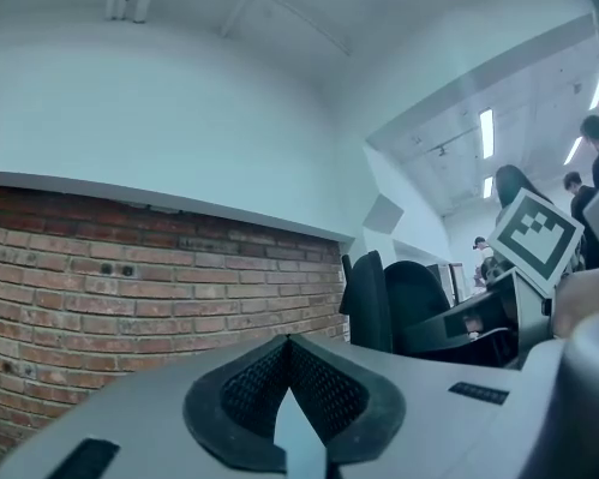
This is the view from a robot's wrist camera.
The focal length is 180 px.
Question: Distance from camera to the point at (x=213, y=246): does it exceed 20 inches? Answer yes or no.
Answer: yes

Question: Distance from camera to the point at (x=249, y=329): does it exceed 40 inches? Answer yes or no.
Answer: no

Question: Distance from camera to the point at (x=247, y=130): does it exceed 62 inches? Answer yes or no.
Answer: no

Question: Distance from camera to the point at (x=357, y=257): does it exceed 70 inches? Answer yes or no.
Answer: no

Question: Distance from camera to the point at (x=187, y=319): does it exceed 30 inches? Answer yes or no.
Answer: no

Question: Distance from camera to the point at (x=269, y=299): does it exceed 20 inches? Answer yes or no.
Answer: yes

